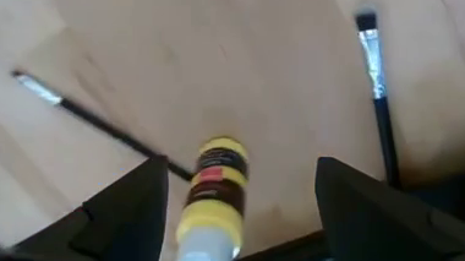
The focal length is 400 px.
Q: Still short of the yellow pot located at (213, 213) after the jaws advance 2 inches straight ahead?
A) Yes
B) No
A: A
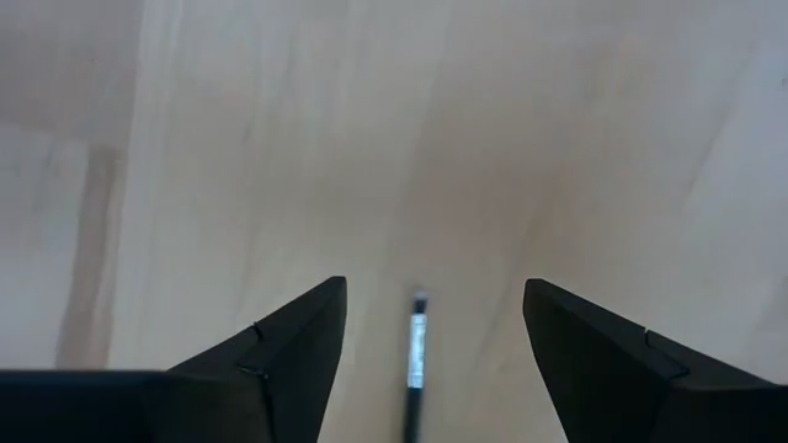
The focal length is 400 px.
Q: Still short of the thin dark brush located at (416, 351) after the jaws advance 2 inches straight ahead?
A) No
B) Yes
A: A
